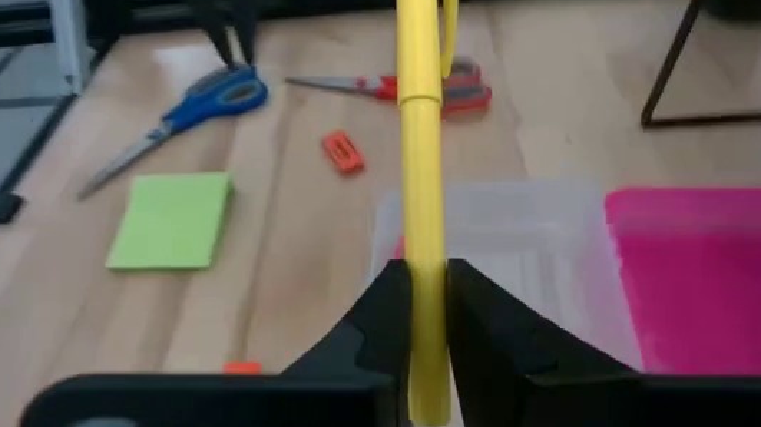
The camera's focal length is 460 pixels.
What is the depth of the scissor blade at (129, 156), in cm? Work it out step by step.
Real size ≈ 8.8 cm
Opposite edges: (77, 195), (165, 130)
Size in the image = √((165 - 77)² + (195 - 130)²) = 109 px
Depth = focal length × real size / size in the image = 460 × 8.8 / 109 = 37.1 cm
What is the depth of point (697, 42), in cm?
42.0
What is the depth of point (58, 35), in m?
0.47
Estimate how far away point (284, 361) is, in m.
0.27
